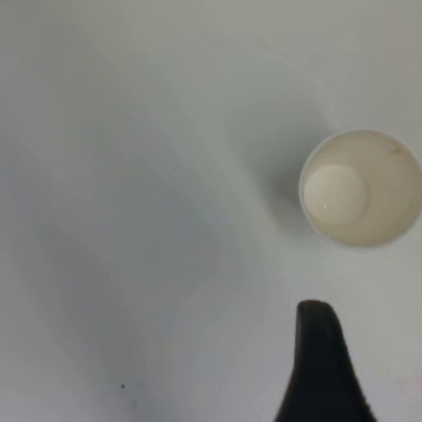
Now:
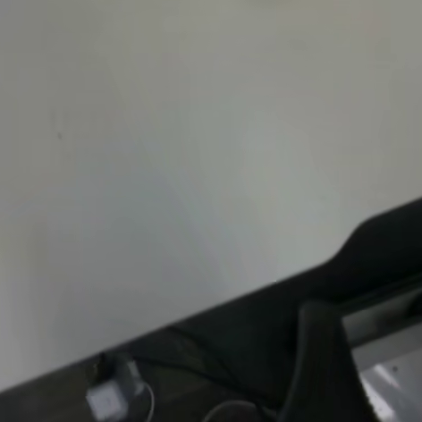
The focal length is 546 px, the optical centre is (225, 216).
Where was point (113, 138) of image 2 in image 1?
[181, 410]
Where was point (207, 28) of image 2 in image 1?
[263, 286]
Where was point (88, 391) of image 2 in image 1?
out of view
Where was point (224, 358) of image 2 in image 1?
out of view
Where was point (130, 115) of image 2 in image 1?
[196, 385]
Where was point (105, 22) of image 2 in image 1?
[160, 294]
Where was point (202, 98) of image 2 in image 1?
[266, 359]
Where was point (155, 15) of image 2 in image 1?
[209, 280]
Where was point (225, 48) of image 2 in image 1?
[283, 305]
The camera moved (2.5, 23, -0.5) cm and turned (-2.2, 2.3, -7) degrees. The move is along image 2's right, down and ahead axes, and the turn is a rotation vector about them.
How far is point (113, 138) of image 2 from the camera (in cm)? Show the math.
In image 1: (181, 410)
Lens distortion: small
Corrected for the turn = (181, 410) rotated by (2.2, -2.3, 7) degrees = (138, 380)
Shift in y = 380 - 138 = 242 px
Pixels from centre = 380 - 216 = 164 px
Depth = (focal length * move down - pixels from centre * move ahead) / shift = (546 * 23 - 164 * (-0.5)) / 242 = (12558 - (-82)) / 242 = 12640 / 242 = 52.2 cm
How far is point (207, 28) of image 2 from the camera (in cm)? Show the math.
In image 1: (263, 286)
Lens distortion: small
Corrected for the turn = (263, 286) rotated by (2.2, -2.3, 7) degrees = (233, 267)
Shift in y = 267 - 28 = 239 px
Pixels from centre = 267 - 216 = 51 px
Depth = (focal length * move down - pixels from centre * move ahead) / shift = (546 * 23 - 51 * (-0.5)) / 239 = (12558 - (-25.5)) / 239 = 12583.5 / 239 = 52.7 cm
